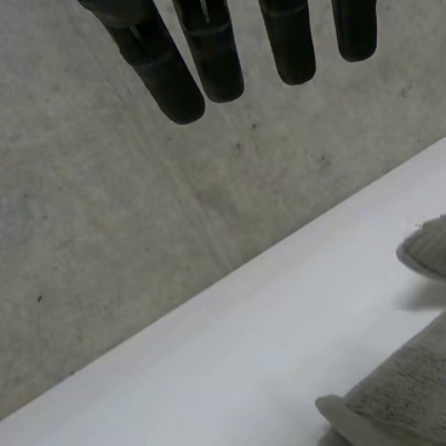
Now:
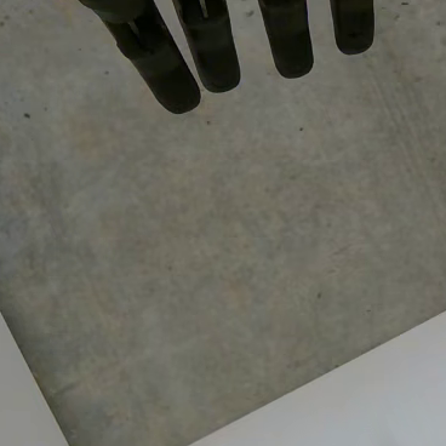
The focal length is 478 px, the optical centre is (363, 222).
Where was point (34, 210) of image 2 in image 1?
out of view
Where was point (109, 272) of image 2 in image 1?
out of view
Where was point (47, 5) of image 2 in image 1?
out of view
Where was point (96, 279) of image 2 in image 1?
out of view
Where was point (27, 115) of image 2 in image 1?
out of view
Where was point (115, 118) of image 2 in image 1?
out of view
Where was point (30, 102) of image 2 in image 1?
out of view
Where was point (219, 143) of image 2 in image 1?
out of view
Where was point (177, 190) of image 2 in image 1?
out of view
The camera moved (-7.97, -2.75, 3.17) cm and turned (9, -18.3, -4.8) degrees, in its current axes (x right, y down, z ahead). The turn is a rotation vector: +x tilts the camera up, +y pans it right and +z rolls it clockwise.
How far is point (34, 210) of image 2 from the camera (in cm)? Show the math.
Same point in image 1: out of view, so can't triangulate
Depth by eye ≈ 59.3 cm
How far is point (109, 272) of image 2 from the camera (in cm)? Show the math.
Same point in image 1: out of view, so can't triangulate
Depth by eye ≈ 60.6 cm
